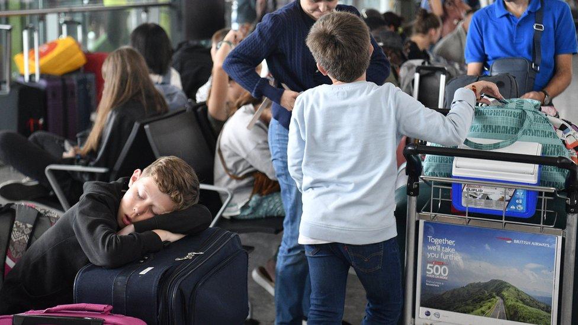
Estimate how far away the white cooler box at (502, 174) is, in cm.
233.0
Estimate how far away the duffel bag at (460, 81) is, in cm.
294.1
